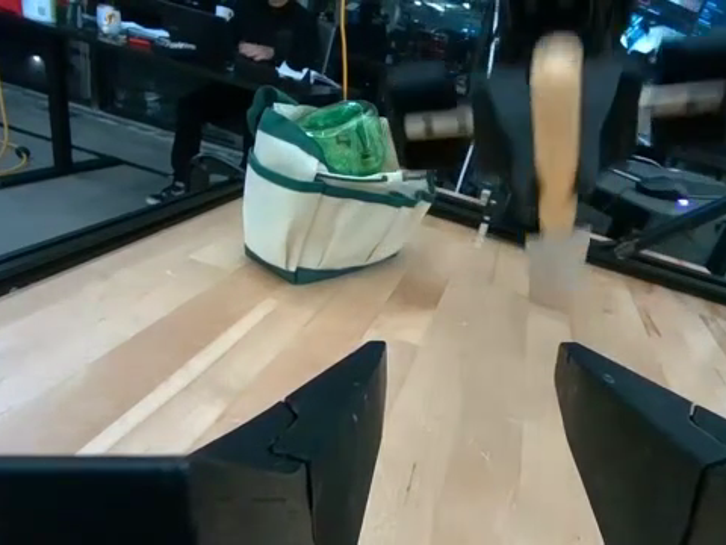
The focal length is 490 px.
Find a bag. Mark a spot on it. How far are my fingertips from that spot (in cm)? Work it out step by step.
Where the fingertips would meet: at (470, 363), depth ≈ 11.0 cm
Bag: at (331, 221), depth ≈ 44.8 cm
Forward = object depth - fingertip depth = 44.8 - 11.0 = 33.8 cm
Right of the fingertips ≈ -9.5 cm
Down from the fingertips ≈ -7.0 cm
Straight-line distance = √(forward² + right² + down²) = √(33.8² + (-9.5)² + (-7.0)²) = 35.8 cm
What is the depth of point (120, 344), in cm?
33.1
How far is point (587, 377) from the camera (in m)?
0.088
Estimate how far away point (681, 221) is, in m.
0.742
